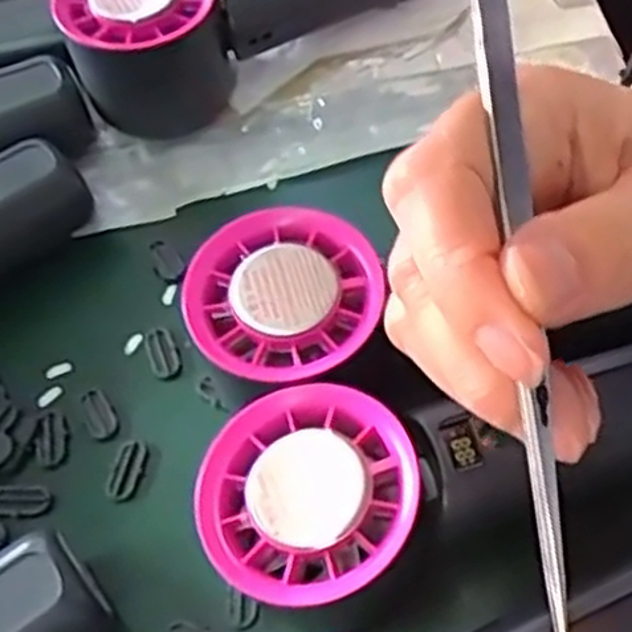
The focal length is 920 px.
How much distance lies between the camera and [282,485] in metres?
0.25

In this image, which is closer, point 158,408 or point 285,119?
point 158,408

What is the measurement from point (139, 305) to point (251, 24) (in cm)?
11.7

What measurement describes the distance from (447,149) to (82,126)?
0.789 ft

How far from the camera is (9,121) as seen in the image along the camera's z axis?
36.0 centimetres

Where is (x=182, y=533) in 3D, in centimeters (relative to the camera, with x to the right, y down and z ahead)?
(-4.0, 6.7, 30.2)

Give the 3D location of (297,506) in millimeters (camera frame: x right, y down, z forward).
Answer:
(-4, 49, 246)

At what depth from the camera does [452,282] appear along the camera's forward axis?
0.531 feet

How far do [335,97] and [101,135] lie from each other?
0.313 ft

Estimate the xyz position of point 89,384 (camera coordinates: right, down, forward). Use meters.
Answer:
(-0.076, 0.023, 0.334)

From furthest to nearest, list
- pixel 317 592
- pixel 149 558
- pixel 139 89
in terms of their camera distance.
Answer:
pixel 139 89 > pixel 149 558 > pixel 317 592

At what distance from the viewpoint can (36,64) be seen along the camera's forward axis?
1.196 ft

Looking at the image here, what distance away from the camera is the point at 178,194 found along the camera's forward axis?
0.36 metres

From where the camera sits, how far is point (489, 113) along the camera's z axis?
0.18 meters

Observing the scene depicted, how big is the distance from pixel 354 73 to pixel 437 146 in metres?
0.22

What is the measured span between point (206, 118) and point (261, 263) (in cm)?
12.4

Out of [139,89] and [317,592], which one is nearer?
[317,592]

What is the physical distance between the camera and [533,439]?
6.60 inches

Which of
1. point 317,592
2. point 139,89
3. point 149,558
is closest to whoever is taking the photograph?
point 317,592

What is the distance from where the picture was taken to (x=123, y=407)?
326 millimetres

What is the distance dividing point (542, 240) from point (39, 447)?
21.4 cm

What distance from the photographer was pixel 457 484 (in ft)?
0.82

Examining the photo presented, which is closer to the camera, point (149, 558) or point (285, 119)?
point (149, 558)
